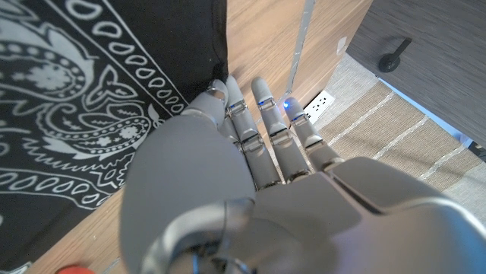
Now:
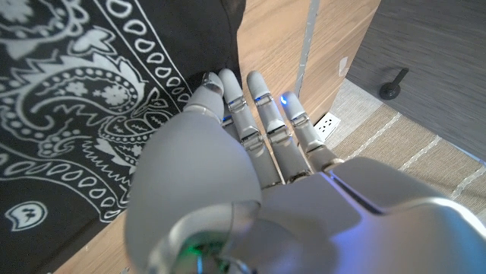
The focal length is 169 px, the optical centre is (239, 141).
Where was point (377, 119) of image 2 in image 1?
[371, 97]
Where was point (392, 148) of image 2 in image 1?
[382, 126]
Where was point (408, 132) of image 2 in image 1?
[399, 110]
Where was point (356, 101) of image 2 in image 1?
[352, 77]
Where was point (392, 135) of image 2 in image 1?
[383, 113]
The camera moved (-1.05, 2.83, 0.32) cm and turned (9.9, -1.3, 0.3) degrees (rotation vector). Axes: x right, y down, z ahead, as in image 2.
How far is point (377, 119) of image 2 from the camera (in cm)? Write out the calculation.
In image 1: (371, 97)
Lens distortion: small
With the camera's turn undone = (371, 97) rotated by (-9.9, 1.3, -0.3) degrees = (373, 126)
Disparity in y = 126 - 119 = 7 px, too small to triangulate
Depth ≈ 57.8 cm
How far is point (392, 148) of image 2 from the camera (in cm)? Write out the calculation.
In image 1: (382, 126)
Lens distortion: small
With the camera's turn undone = (382, 126) rotated by (-9.9, 1.3, -0.3) degrees = (389, 154)
Disparity in y = 154 - 148 = 6 px, too small to triangulate
Depth ≈ 53.9 cm
